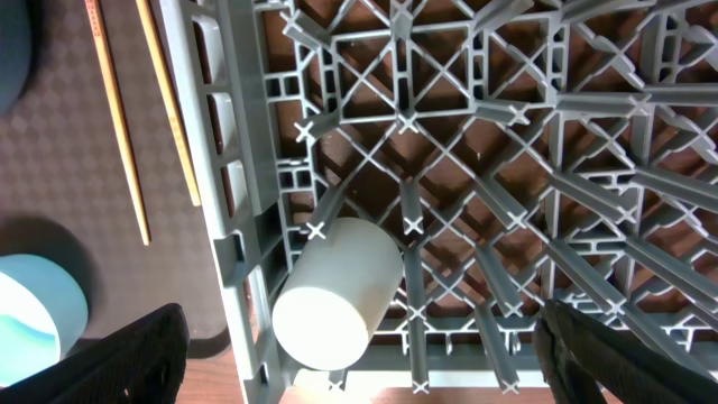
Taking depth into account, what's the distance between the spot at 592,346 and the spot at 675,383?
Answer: Around 1.5 centimeters.
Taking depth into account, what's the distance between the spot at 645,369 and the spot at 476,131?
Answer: Around 21.8 centimeters.
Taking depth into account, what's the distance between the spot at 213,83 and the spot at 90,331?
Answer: Around 30.7 centimeters.
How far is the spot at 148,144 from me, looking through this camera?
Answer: Around 29.1 centimeters.
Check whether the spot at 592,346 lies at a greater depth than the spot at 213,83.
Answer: No.
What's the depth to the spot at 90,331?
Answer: Around 35.3 centimeters.
